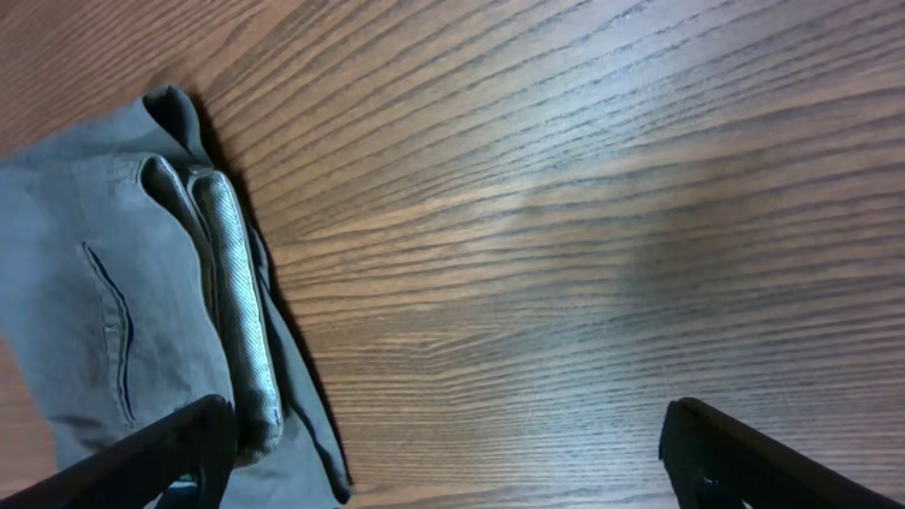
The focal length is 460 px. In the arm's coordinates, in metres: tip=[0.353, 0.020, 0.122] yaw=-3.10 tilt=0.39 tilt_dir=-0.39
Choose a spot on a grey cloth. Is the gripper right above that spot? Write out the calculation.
Grey cloth: at (143, 325)
Where the gripper would land: (550, 257)
Gap right in the image ≈ -0.258 m
Gap up in the image ≈ -0.069 m
Image right, in the arm's axes = (cos(yaw), sin(yaw)) = (cos(-3.10), sin(-3.10)) = (-0.999, -0.042)
Image up, in the arm's axes = (-sin(yaw), cos(yaw)) = (0.042, -0.999)
Move = gap right × image right + gap up × image up = -0.258 × (-0.999, -0.042) + (-0.069) × (0.042, -0.999) = (0.255, 0.080) m
Target = tip + move = (0.353, 0.020) + (0.255, 0.080) = (0.608, 0.100) m
Distance to move = √(0.255² + 0.080²) = 0.267 m
Lined up (within 0.02 m)? 0.267 ≥ 0.02, so no
